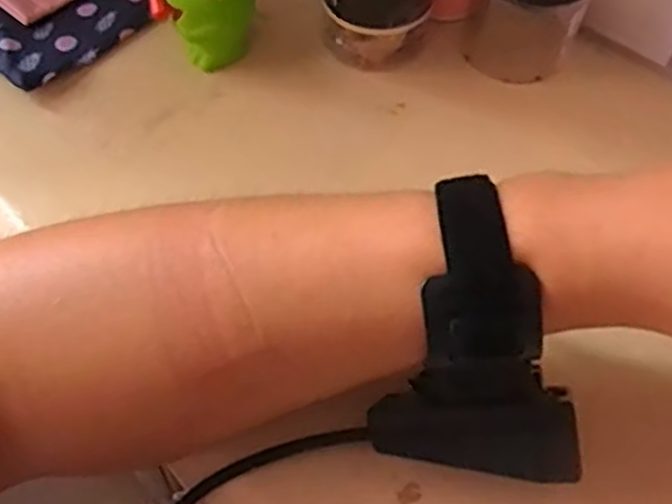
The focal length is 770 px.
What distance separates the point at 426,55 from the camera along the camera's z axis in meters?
0.423

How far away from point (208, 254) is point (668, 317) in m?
0.143

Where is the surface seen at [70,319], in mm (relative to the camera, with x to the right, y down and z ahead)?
(-90, 23, 256)

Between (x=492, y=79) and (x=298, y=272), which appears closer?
(x=298, y=272)

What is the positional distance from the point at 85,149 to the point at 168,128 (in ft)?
0.142

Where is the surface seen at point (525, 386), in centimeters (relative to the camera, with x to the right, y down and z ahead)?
(6.3, 4.5, 27.1)

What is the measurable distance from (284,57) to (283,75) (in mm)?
13

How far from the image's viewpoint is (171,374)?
25.8 cm

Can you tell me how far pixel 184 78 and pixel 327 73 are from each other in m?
0.077

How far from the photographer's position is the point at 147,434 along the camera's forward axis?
269mm

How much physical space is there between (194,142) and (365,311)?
6.97 inches

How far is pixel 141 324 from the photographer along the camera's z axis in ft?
0.836

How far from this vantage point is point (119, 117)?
0.388 m

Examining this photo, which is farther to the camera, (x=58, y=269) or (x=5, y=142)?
(x=5, y=142)

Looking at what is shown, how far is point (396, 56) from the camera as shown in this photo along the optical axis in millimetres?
421

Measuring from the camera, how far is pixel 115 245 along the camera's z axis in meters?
0.266

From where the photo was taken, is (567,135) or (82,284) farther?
(567,135)

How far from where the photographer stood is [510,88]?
41.9 centimetres

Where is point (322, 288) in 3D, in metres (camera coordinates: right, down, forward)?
(-0.005, 0.012, 0.252)

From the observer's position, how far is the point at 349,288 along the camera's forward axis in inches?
9.89

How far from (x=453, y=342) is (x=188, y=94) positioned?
0.220 meters
